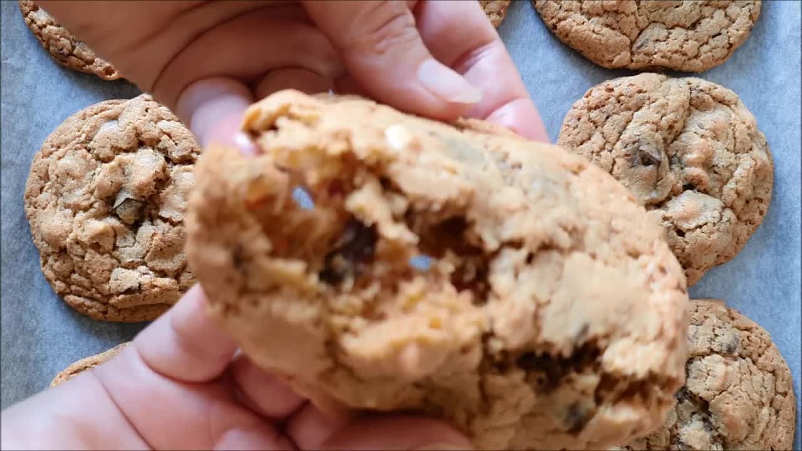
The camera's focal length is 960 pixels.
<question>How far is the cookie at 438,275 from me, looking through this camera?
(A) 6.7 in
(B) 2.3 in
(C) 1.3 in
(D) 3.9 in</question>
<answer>(A) 6.7 in</answer>
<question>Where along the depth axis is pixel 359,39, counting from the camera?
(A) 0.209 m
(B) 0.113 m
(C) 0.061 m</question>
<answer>(A) 0.209 m</answer>
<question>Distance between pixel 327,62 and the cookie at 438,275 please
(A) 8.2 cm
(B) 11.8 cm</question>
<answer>(A) 8.2 cm</answer>
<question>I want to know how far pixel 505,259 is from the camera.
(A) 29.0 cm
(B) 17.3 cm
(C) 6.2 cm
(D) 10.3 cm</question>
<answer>(B) 17.3 cm</answer>
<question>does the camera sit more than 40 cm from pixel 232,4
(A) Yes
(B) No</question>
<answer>(B) No</answer>
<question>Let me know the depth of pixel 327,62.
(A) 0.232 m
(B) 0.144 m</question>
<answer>(A) 0.232 m</answer>
